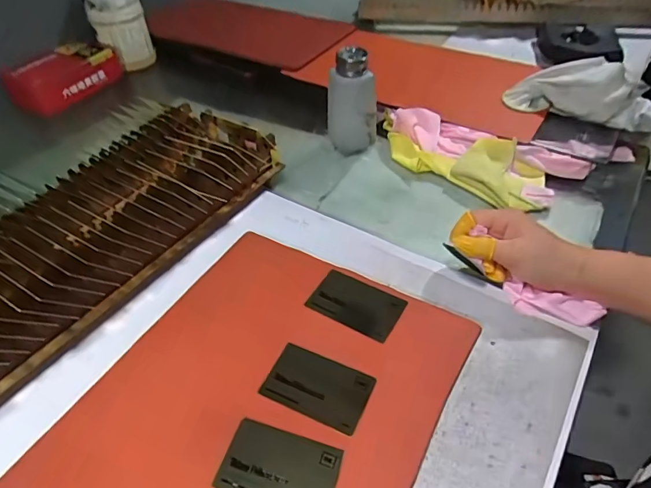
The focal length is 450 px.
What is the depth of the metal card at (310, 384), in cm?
37.3
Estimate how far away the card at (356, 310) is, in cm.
42.7
